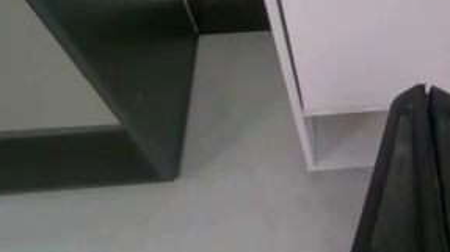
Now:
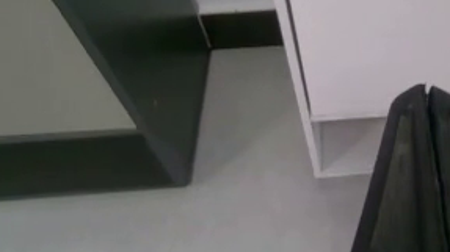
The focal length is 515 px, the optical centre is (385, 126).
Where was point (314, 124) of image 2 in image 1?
[307, 118]
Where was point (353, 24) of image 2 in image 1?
[348, 19]
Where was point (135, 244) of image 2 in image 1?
[124, 242]
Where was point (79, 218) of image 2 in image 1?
[64, 215]
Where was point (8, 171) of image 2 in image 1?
out of view
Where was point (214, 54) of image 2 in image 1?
[201, 40]
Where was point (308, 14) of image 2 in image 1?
[299, 9]
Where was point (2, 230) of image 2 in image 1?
out of view
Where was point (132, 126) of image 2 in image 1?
[115, 121]
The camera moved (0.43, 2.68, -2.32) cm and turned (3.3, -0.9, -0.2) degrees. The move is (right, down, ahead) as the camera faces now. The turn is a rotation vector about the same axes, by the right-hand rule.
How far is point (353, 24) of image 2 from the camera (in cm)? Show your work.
Match in image 1: (348, 19)
Lens distortion: small
With the camera's turn undone = (348, 19) rotated by (-3.3, 0.9, 0.2) degrees = (357, 50)
Shift in y = 50 - 24 = 26 px
Pixels from centre = 50 - 126 = -76 px
Depth = (focal length · move down - pixels from centre · move ahead) / shift = (515 · 2.68 - (-76) · (-2.32)) / 26 = (1380.2 - 176.32) / 26 = 1203.88 / 26 = 46.3 cm
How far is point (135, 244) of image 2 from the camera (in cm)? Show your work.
Match in image 1: (124, 242)
Lens distortion: small
With the camera's turn undone = (124, 242) rotated by (-3.3, 0.9, 0.2) degrees = (130, 272)
Shift in y = 272 - 244 = 28 px
Pixels from centre = 272 - 126 = 146 px
Depth = (focal length · move down - pixels from centre · move ahead) / shift = (515 · 2.68 - 146 · (-2.32)) / 28 = (1380.2 - (-338.72)) / 28 = 1718.92 / 28 = 61.4 cm
